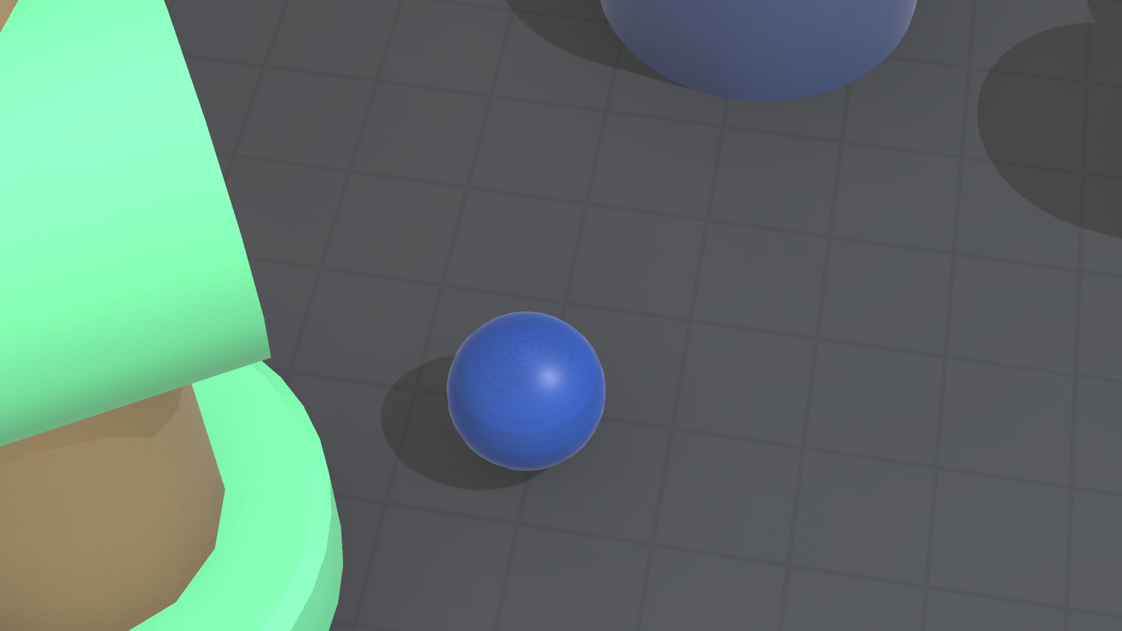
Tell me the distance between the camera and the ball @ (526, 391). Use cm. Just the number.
46.9
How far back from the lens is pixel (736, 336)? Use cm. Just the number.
52.1
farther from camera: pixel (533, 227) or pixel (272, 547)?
pixel (533, 227)
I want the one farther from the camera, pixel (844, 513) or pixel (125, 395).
pixel (844, 513)
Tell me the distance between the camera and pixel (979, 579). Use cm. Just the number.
48.1
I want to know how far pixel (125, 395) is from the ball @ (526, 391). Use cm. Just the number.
13.7
